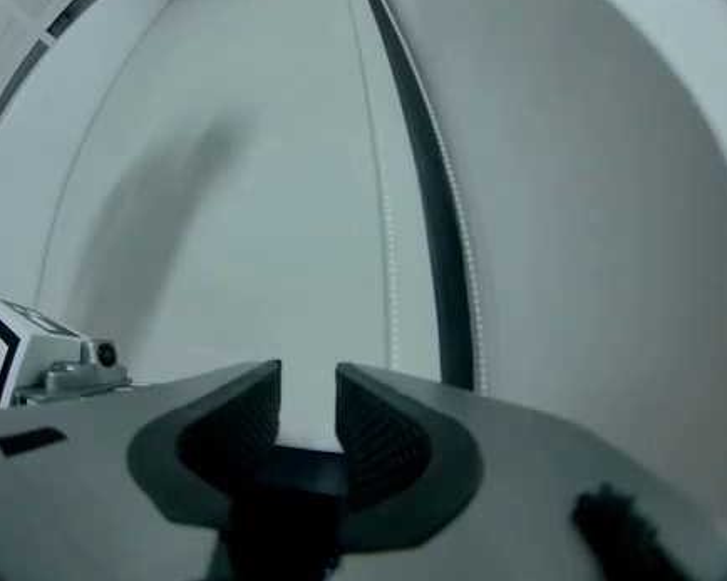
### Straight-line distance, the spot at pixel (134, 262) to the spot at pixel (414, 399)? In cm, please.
38.6

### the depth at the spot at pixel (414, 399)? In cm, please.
8.2

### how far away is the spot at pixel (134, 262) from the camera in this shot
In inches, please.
10.4

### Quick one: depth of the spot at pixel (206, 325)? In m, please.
0.248

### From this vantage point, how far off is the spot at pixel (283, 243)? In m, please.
0.250

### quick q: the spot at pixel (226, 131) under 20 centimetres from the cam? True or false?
false

